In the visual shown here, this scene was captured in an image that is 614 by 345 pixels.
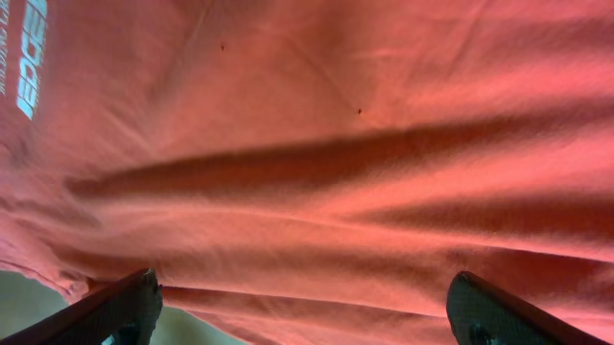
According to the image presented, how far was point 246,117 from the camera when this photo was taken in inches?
6.47

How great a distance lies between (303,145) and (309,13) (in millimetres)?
62

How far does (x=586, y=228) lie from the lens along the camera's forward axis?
13.7cm

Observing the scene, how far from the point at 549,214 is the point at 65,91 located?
280 millimetres

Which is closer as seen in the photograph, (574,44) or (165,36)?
(574,44)

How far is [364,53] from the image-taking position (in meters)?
0.129

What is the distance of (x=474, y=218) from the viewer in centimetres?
15.1

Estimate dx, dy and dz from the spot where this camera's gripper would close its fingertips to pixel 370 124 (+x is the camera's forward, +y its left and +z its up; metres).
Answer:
(0.049, -0.031, 0.057)

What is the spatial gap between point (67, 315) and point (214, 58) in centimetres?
12.3

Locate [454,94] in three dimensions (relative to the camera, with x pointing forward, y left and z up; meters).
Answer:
(0.126, -0.061, 0.031)

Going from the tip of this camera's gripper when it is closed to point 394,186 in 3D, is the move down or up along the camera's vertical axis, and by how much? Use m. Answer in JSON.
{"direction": "up", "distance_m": 0.027}

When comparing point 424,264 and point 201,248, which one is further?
point 201,248

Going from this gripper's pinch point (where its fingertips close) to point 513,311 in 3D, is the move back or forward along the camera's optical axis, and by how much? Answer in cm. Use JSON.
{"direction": "back", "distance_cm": 2.7}

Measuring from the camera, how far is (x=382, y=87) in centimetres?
13.4

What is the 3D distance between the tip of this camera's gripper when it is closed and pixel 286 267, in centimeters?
12.8

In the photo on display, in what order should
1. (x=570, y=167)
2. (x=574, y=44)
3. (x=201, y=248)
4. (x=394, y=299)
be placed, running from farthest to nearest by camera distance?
(x=201, y=248), (x=394, y=299), (x=570, y=167), (x=574, y=44)

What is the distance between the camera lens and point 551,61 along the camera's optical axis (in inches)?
4.33

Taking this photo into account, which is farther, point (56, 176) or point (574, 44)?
point (56, 176)

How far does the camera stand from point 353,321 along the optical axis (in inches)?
8.92

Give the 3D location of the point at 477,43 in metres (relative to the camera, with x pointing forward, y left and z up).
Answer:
(0.114, -0.064, 0.047)

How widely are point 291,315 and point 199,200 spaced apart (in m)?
0.119

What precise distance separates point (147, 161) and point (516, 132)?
208 mm

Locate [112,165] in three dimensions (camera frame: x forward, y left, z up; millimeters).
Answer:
(221, 137, 4)

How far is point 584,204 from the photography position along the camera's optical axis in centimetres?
13.2

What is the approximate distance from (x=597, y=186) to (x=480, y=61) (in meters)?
0.073

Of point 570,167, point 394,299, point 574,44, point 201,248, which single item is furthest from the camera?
point 201,248

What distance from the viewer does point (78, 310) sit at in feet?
0.214
